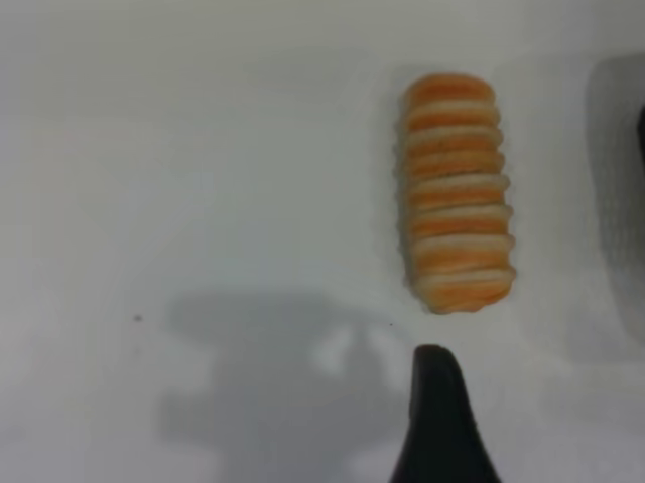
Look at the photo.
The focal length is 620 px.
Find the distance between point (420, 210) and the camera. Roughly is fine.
Around 37 cm.
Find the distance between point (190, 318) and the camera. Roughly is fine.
Around 38 cm.
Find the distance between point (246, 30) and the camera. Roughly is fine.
Around 42 cm.
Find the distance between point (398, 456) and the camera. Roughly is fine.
Around 9 cm.
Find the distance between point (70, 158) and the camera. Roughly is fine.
Around 39 cm.
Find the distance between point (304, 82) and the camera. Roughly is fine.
Around 41 cm.
